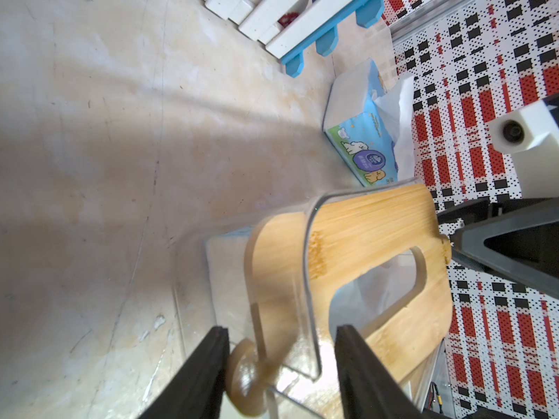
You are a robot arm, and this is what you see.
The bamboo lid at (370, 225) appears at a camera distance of 12.8 cm.
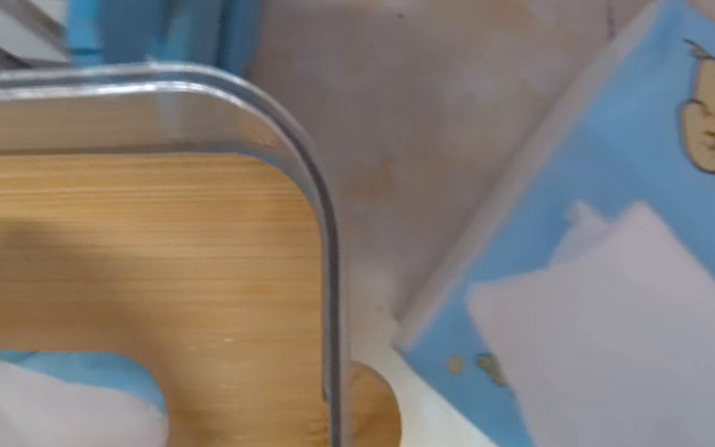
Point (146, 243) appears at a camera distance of 12.5 cm.
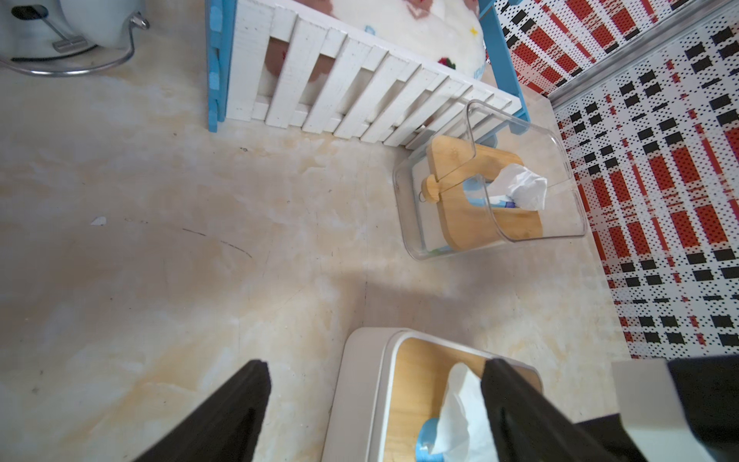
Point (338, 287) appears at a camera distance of 22.6 cm.
